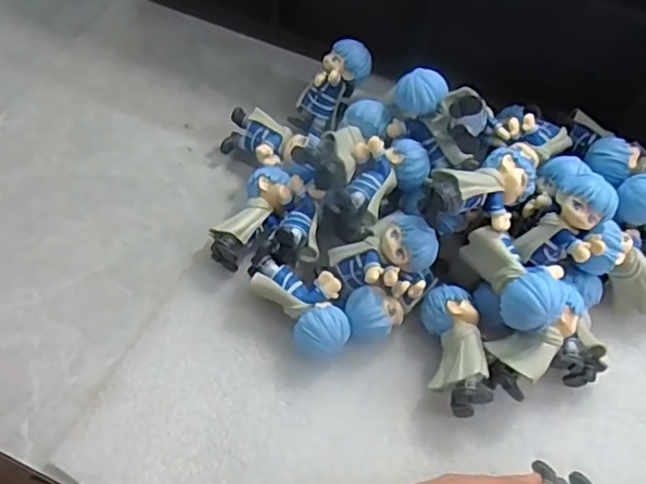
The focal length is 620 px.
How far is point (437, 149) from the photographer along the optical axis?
34.0 cm

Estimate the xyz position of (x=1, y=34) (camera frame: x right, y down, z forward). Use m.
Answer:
(-0.229, -0.148, 0.439)

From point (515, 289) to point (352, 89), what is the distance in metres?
0.168

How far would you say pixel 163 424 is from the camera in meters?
0.290

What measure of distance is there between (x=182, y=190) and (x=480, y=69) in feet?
0.675

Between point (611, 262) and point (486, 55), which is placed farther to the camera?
point (486, 55)

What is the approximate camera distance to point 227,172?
383 mm

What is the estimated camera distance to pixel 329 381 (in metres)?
0.309

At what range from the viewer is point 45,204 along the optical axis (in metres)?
0.356

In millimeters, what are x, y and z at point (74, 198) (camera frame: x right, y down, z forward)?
(-145, -26, 360)

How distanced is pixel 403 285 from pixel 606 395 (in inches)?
4.75

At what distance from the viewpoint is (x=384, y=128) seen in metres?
0.344

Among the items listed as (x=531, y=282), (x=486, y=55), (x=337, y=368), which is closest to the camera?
(x=531, y=282)

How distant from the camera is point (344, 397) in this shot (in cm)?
30.6

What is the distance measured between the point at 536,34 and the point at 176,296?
0.880 ft

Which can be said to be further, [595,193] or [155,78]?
[155,78]

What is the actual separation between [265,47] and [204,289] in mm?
195

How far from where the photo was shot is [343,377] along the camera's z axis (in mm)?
311

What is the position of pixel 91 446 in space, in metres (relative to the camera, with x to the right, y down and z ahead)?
(-0.105, 0.093, 0.280)

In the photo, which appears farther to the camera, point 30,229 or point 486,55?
point 486,55

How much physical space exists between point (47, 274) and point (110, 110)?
0.125 meters

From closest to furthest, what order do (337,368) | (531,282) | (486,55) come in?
(531,282)
(337,368)
(486,55)

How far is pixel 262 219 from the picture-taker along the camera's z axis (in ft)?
1.095
